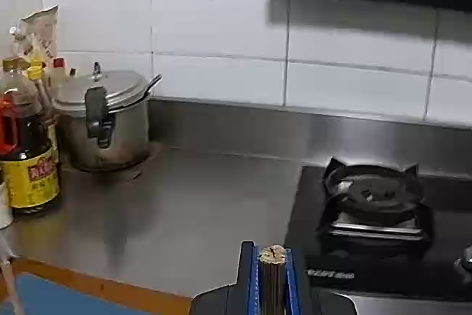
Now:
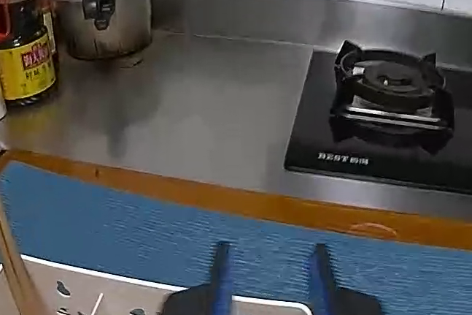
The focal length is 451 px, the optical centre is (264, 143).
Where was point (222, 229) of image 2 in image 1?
out of view
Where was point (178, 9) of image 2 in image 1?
[174, 122]
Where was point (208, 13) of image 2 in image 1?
[202, 128]
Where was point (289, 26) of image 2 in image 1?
[279, 141]
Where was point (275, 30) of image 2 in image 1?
[266, 144]
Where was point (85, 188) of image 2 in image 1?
[93, 303]
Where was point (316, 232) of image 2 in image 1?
out of view
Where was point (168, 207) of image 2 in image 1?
out of view
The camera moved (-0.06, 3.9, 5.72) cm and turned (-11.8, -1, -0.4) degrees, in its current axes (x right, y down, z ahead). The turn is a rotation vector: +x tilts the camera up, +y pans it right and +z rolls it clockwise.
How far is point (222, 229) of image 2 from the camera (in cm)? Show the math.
Match in image 1: out of view, so can't triangulate
Estimated depth ≈ 46.5 cm
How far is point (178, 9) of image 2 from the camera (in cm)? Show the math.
Match in image 1: (174, 122)
Lens distortion: too large to triangulate
Estimated depth ≈ 99.7 cm
